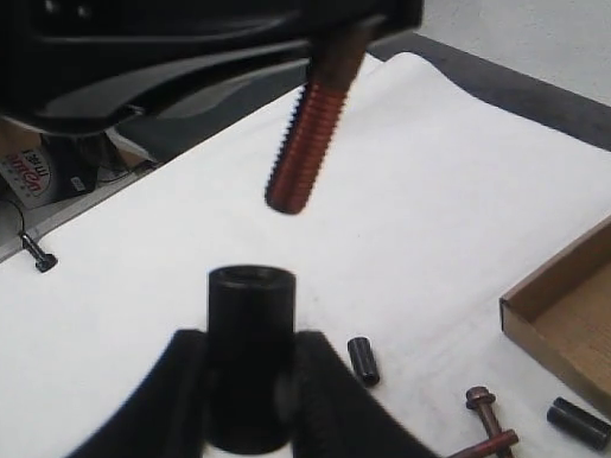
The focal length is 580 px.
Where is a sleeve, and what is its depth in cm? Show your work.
Position in the image: (253, 298)
Edge pixels: (246, 453), (252, 265)
Span in the image = √((252 - 246)² + (453 - 265)²) = 188 px
Physical span ≈ 3.5 cm
Distance from the camera = focal length × physical span / span in the image = 580 × 3.5 / 188 = 10.8 cm
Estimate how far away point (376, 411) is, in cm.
8.7
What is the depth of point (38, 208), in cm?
217.1
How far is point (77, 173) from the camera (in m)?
2.101
